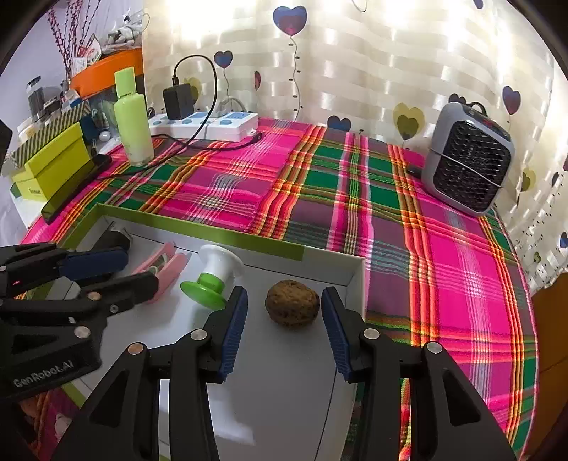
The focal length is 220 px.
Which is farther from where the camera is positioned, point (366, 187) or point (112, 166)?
point (112, 166)

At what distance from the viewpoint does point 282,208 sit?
0.203 m

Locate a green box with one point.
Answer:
(53, 163)

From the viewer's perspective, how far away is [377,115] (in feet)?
1.128

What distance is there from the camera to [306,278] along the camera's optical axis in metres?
0.151

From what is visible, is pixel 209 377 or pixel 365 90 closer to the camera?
pixel 209 377

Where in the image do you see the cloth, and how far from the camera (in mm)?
[355,199], 218 mm

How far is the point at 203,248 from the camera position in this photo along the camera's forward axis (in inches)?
5.08

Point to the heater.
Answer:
[469, 158]

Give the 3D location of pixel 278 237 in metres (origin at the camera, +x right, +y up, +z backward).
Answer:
(-0.003, 0.001, -0.181)

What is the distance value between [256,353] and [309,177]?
19.2 cm

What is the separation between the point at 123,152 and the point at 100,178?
0.091m

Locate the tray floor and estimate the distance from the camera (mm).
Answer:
(284, 372), 111 mm

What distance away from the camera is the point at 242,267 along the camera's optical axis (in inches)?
5.37

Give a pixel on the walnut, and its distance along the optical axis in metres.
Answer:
(293, 307), 0.114 metres

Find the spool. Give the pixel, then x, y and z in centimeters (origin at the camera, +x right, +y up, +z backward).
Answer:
(215,275), at (-3.9, -2.2, -12.4)

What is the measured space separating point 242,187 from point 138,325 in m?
0.164

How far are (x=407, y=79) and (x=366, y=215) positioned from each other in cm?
30.6

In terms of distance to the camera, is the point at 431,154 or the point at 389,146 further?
the point at 389,146

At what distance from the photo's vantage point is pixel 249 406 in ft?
0.316

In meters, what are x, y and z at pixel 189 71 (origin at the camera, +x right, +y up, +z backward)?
(-0.218, 0.394, -0.367)

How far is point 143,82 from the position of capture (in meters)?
0.340

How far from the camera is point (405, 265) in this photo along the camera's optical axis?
164mm
